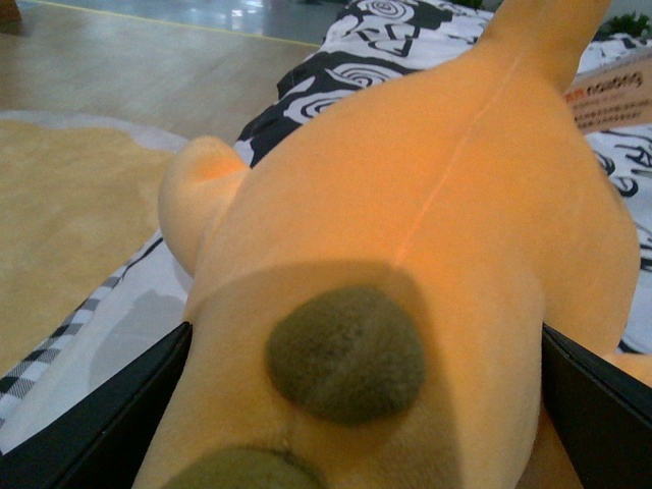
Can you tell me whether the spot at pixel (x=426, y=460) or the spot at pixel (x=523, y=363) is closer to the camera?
Going with the spot at pixel (x=426, y=460).
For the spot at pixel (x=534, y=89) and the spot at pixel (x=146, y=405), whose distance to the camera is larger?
I think the spot at pixel (x=534, y=89).
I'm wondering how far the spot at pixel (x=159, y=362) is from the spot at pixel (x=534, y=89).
Straight line: 12.8 cm.
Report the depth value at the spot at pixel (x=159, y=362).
The camera is 8.1 cm from the spot at pixel (x=159, y=362).
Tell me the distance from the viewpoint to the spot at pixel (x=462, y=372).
That's 6.9 cm.
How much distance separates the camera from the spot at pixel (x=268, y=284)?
Somewhere near 7.8 cm.
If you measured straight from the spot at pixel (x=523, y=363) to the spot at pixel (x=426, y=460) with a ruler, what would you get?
It's about 3.5 cm.
